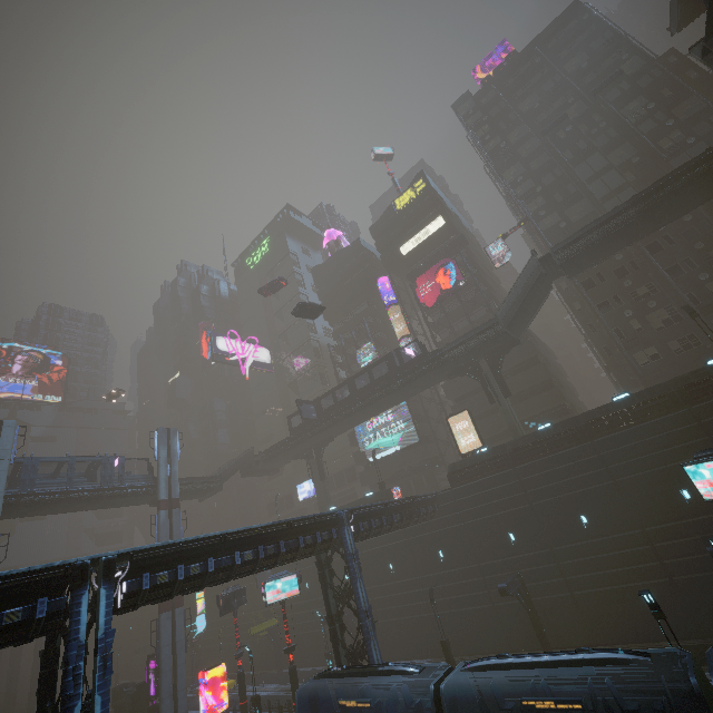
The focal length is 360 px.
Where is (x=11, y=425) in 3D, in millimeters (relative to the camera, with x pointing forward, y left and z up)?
(31328, 30300, -6021)

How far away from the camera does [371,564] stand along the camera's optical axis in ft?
117

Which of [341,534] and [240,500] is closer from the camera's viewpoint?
[341,534]

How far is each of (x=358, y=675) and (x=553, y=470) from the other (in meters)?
19.4

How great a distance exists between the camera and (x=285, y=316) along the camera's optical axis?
7894 centimetres

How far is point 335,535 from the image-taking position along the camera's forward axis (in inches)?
858

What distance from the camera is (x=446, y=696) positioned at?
13.1 m

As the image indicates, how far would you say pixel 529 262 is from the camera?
32500 millimetres

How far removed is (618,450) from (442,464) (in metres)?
25.3

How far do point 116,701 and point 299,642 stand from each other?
18.7 meters

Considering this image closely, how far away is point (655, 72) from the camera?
38250 mm

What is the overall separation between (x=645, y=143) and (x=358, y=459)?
49.6 metres

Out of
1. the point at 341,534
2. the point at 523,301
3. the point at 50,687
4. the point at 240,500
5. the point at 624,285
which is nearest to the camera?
the point at 50,687

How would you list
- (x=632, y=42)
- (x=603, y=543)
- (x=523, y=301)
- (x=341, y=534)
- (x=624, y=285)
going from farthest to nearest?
1. (x=632, y=42)
2. (x=624, y=285)
3. (x=523, y=301)
4. (x=603, y=543)
5. (x=341, y=534)

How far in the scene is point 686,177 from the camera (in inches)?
1027

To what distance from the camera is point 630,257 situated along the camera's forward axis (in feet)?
119

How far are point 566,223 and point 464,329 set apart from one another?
16179mm

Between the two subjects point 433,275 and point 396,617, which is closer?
point 396,617

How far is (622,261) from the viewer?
36.7 meters

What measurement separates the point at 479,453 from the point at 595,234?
20.7 metres

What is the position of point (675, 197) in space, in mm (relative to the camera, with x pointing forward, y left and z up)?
(27047, -24215, 12044)

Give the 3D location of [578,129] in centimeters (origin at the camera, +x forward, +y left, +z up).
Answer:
(4059, -2531, 2582)

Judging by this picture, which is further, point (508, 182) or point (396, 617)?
point (508, 182)
